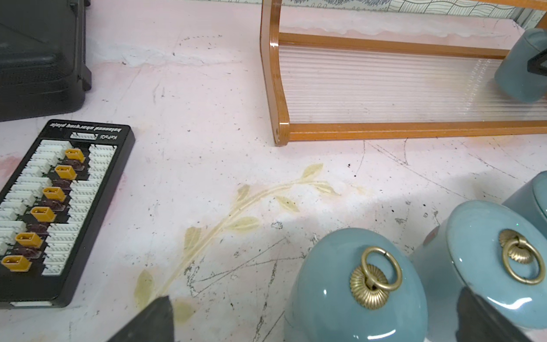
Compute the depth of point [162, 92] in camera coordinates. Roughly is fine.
Point [162, 92] sits about 35 centimetres away.
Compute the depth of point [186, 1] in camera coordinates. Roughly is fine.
Point [186, 1] sits about 47 centimetres away.
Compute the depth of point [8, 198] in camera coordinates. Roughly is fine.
Point [8, 198] sits about 25 centimetres away.
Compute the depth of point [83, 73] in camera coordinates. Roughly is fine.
Point [83, 73] sits about 32 centimetres away.
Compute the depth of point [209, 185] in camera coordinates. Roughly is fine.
Point [209, 185] sits about 29 centimetres away.
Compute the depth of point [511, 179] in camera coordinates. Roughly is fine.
Point [511, 179] sits about 33 centimetres away.
